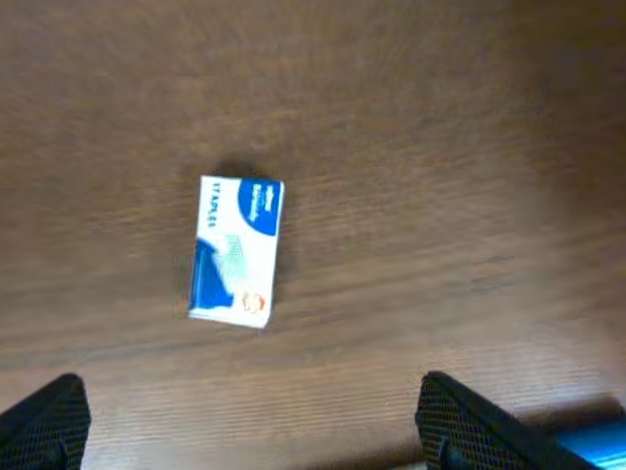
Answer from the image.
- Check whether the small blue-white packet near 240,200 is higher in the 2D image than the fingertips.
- Yes.
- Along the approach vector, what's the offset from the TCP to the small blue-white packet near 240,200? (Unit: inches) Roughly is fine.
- The remaining forward travel before the fingers are even with the small blue-white packet near 240,200 is 3 inches.
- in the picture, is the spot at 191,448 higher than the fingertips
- No.
